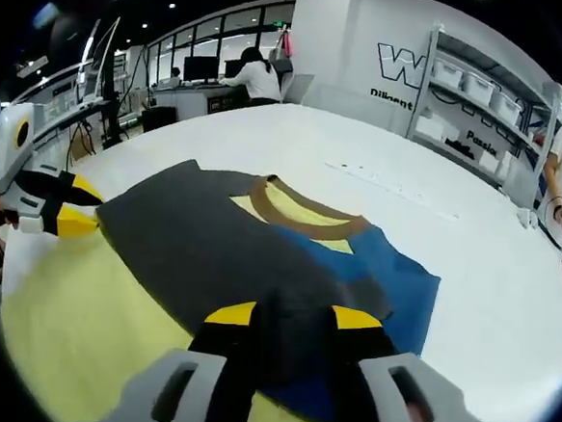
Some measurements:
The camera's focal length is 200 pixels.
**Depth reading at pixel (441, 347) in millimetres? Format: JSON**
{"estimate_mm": 99}

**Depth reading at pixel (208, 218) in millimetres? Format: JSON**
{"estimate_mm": 189}

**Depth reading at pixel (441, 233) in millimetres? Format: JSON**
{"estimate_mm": 219}

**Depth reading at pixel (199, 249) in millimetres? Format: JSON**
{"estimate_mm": 157}

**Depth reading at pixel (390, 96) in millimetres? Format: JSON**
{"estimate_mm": 1872}

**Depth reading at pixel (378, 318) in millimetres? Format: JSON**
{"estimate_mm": 120}

